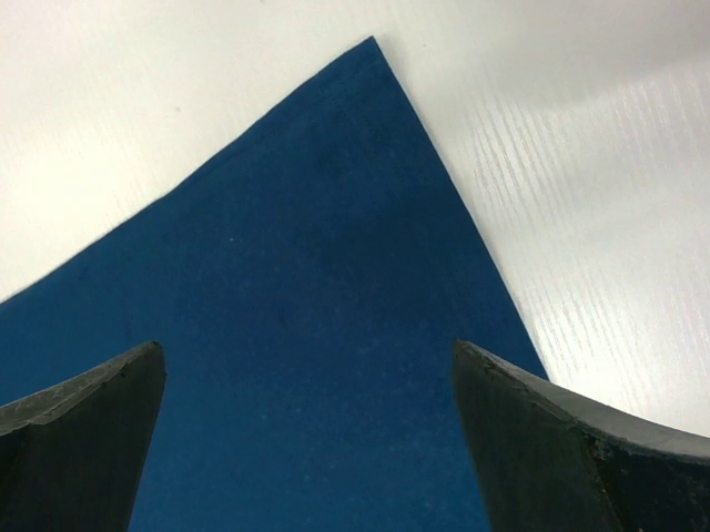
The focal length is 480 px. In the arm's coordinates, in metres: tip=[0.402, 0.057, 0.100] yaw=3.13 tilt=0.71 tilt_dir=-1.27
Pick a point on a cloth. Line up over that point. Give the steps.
Cloth: at (304, 276)
Where the gripper would land: (352, 304)
Gap right in the picture ~ -0.022 m
Gap up in the picture ~ 0.013 m
Picture right, in the arm's axes = (cos(yaw), sin(yaw)) = (cos(3.13), sin(3.13)) = (-1.000, 0.012)
Picture up, in the arm's axes = (-sin(yaw), cos(yaw)) = (-0.012, -1.000)
Move = gap right * picture right + gap up * picture up = -0.022 * (-1.000, 0.012) + 0.013 * (-0.012, -1.000) = (0.022, -0.013) m
New position = tip + move = (0.402, 0.057) + (0.022, -0.013) = (0.424, 0.044) m
Length of the move = sqrt(0.022**2 + (-0.013)**2) = 0.026 m
Lined up before moving (within 0.02 m)? 0.026 >= 0.02, so no
